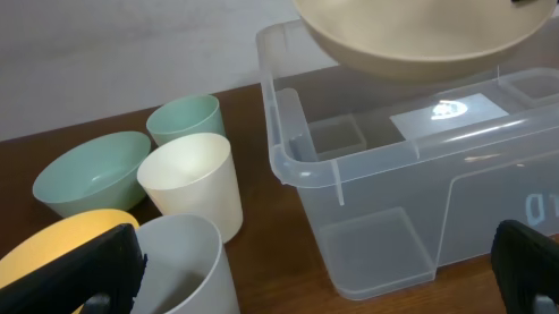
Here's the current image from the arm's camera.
[request] Robot self-check: advance 61 cm in gripper direction; still short of the white label @ [448, 115]?
[reply] Nope.
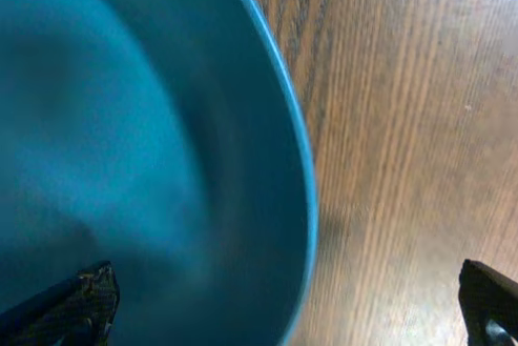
[request] Robot self-check: advance 6 cm in gripper direction; still short of the blue bowl @ [105, 147]?
[reply] Nope.
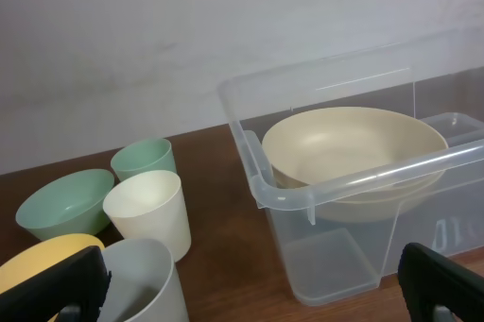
[request] Robot self-check: advance 10 cm in gripper direction; still short of the container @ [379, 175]?
[reply] Nope.
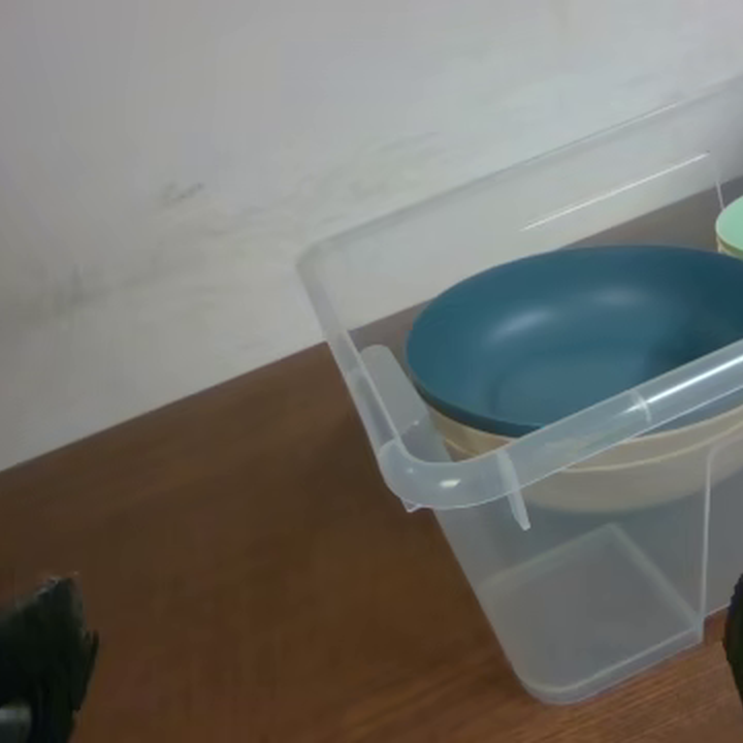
[request] Robot self-check: advance 22 cm in gripper direction; still short of the cream bowl @ [659, 446]?
[reply] Nope.
